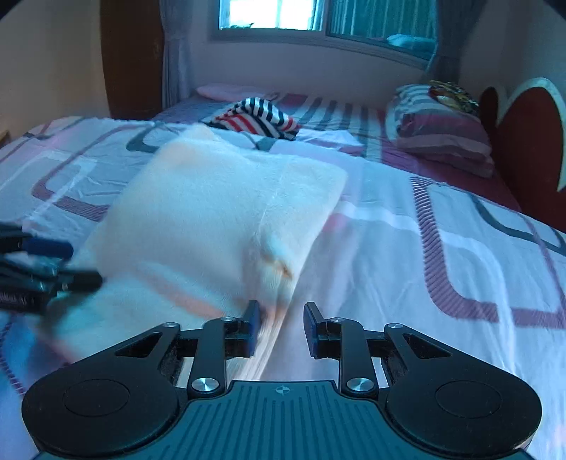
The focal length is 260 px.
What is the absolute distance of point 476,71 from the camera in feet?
3.539

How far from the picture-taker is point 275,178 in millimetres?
229

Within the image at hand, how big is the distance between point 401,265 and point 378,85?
1.712 m

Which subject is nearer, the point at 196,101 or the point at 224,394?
the point at 224,394

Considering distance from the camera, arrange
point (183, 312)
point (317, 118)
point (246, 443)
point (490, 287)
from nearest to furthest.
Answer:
point (246, 443), point (183, 312), point (490, 287), point (317, 118)

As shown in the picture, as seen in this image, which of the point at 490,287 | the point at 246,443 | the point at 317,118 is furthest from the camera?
the point at 317,118

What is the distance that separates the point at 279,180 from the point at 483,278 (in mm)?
218

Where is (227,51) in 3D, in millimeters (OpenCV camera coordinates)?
(-403, -1393, 1496)

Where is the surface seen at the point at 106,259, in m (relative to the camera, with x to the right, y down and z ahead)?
(-0.147, 0.013, 0.183)

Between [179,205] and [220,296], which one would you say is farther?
[179,205]

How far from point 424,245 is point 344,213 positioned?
0.280 ft

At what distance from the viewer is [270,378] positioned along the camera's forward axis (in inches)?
5.21

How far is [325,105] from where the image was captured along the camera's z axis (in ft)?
4.733

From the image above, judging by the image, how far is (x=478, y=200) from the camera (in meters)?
0.303

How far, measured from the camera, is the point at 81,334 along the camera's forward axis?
0.445ft

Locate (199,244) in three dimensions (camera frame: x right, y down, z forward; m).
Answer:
(-0.060, 0.000, 0.185)

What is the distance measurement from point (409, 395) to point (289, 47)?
1.923m

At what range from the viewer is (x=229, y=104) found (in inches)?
54.04

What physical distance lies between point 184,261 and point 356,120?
139.4cm

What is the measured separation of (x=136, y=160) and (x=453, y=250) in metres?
0.400

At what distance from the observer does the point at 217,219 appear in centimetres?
19.6

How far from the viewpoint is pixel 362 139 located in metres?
1.089

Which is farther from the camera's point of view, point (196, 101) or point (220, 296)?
point (196, 101)
